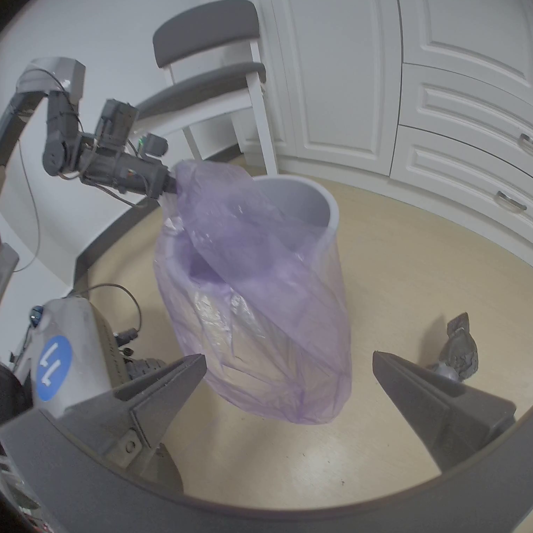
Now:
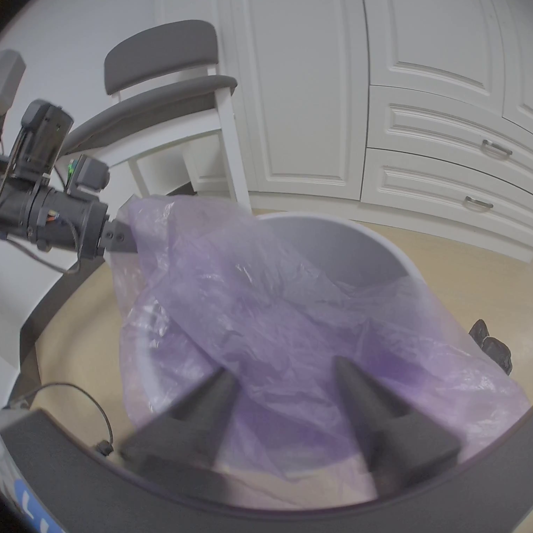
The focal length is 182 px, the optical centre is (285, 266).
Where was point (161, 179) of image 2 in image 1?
[211, 141]
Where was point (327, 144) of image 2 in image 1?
[361, 118]
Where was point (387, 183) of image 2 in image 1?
[417, 163]
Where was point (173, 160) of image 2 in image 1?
[222, 124]
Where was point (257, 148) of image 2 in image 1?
[297, 117]
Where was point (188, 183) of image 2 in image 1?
[235, 145]
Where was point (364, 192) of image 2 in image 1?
[393, 169]
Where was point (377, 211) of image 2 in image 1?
[405, 190]
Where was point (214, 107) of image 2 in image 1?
[246, 87]
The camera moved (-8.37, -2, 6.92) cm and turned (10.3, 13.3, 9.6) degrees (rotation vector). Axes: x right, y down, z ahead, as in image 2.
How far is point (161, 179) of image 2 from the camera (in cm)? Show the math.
In image 1: (211, 141)
Lens distortion: too large to triangulate
Estimated depth ≈ 85.0 cm
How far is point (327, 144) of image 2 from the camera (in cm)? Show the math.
In image 1: (361, 118)
Lens distortion: too large to triangulate
Estimated depth ≈ 49.7 cm
